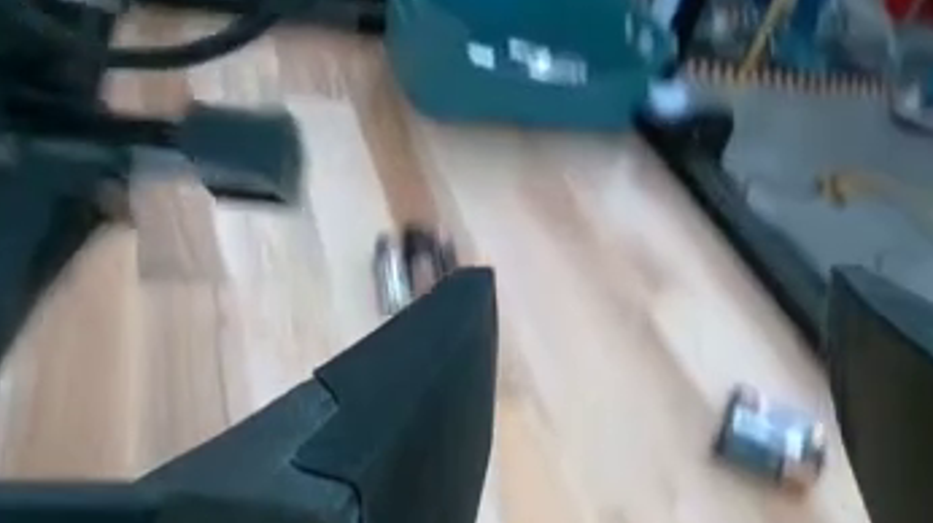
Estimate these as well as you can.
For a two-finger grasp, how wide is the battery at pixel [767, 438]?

About 2.1 in.

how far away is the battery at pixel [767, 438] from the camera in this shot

Depth: 16.5 in.

